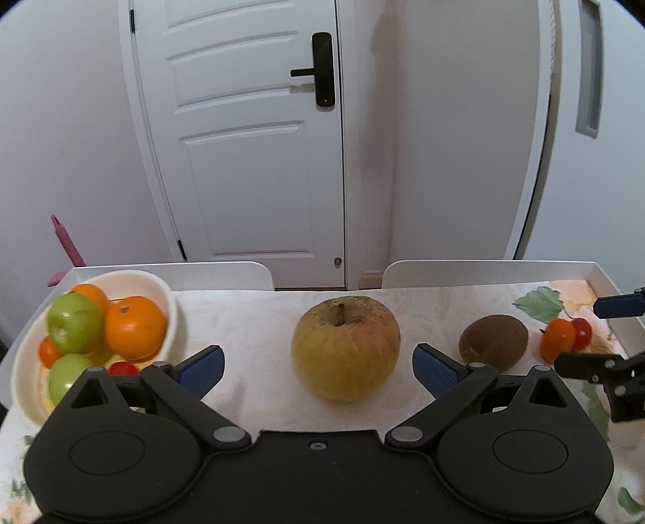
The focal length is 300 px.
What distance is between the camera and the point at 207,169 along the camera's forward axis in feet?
3.582

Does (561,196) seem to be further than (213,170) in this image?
No

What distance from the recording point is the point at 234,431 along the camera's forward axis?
0.201 ft

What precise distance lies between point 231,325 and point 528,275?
0.310 m

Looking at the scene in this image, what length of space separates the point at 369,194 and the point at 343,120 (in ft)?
1.033

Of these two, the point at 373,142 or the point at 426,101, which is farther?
the point at 373,142

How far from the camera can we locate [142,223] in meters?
1.096

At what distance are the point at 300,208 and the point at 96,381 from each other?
1167 mm

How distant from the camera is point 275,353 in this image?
0.788ft

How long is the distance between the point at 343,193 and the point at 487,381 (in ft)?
3.707

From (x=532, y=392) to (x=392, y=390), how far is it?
14.6 centimetres

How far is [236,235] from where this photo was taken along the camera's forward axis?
1.289 m

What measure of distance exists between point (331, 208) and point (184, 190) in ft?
2.070

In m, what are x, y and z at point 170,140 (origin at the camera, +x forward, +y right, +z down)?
(1.009, -0.596, -0.556)

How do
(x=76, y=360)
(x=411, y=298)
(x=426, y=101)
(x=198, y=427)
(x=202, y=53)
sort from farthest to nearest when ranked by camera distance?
(x=202, y=53) > (x=426, y=101) > (x=411, y=298) > (x=76, y=360) > (x=198, y=427)

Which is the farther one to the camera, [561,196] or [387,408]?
[561,196]

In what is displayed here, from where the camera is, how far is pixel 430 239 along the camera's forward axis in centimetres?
69.7

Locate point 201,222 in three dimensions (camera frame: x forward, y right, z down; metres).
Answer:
(1.249, -0.519, -0.252)

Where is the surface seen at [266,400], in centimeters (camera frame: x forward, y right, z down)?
(20.6, -3.8, 8.9)

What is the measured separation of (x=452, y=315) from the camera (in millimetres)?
260

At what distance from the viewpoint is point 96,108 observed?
27.70 inches

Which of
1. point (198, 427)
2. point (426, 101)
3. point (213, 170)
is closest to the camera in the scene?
point (198, 427)

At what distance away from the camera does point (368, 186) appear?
1.122 m
